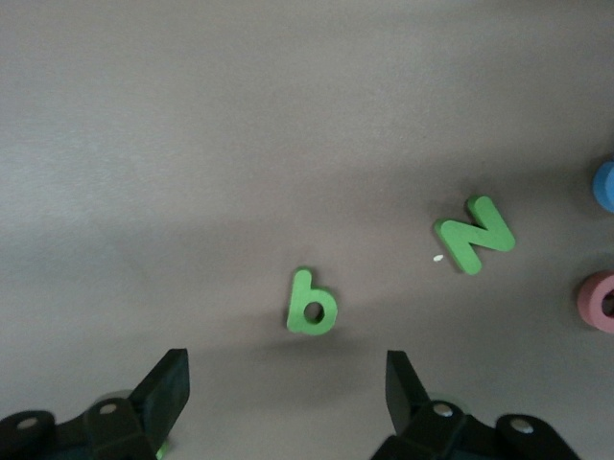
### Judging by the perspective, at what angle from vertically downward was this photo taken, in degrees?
About 8°.

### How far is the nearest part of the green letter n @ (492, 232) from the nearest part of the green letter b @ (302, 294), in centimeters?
About 6.0 cm.

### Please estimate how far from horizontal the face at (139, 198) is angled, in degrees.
About 0°.

